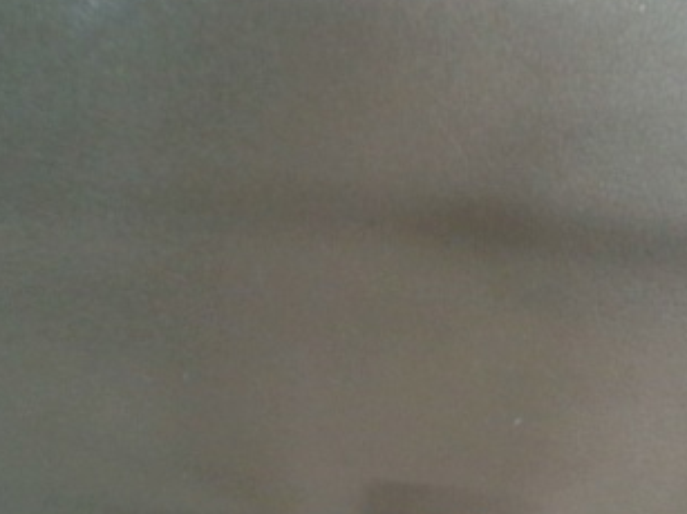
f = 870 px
Question: Please tell me the depth of the surface at 475,416 as seen from the camera. Answer in meters. Tell me briefly.
Answer: The depth is 0.136 metres.

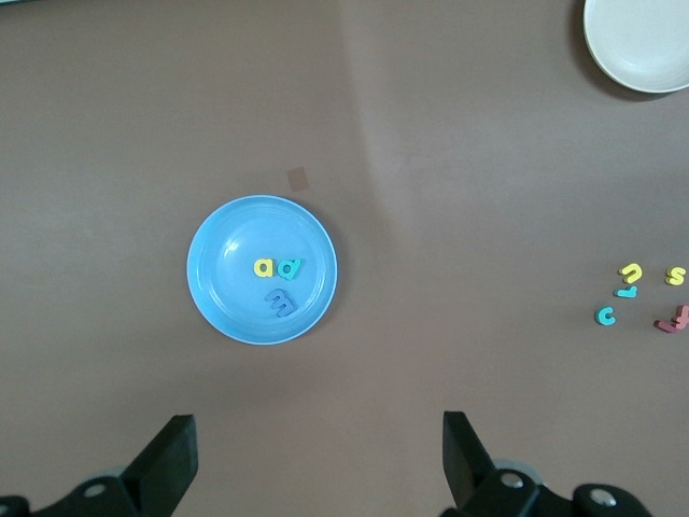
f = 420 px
Question: Please tell me the depth of the surface at 97,393 as seen from the camera. Answer in meters. Tell me briefly.
Answer: The depth is 0.587 metres.

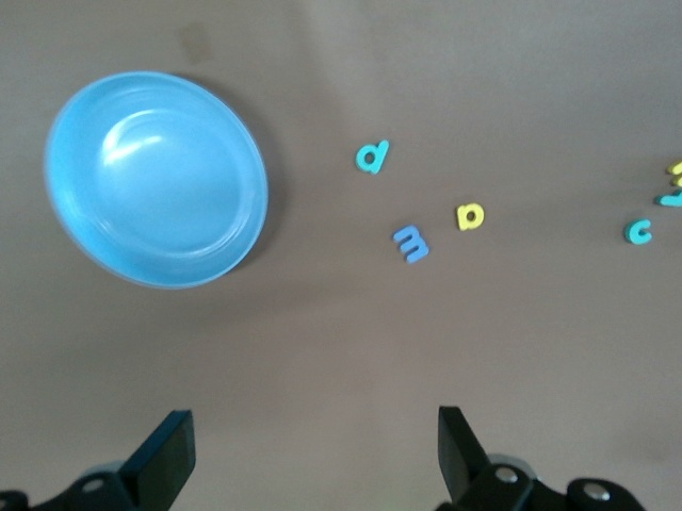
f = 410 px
Question: Please tell me the depth of the surface at 321,327 as seen from the camera. Answer in meters. Tell me briefly.
Answer: The depth is 0.458 metres.

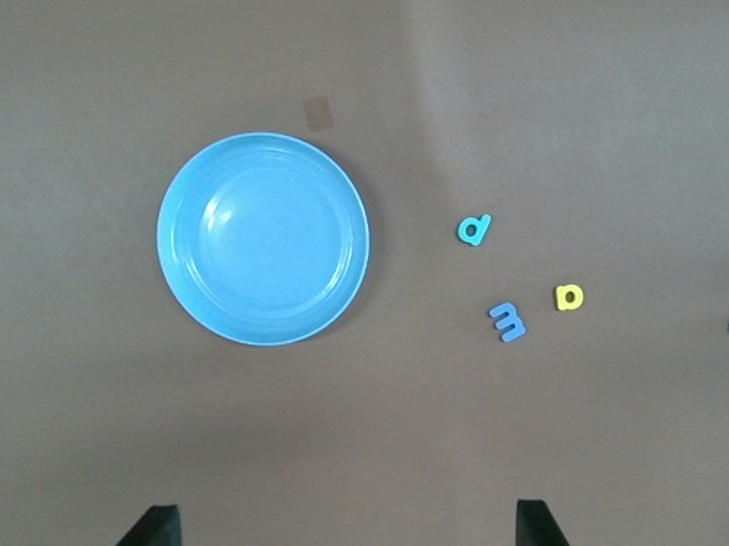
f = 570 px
Question: Please tell me the depth of the surface at 700,114 as seen from the camera. Answer in meters. Tell me briefly.
Answer: The depth is 0.525 metres.

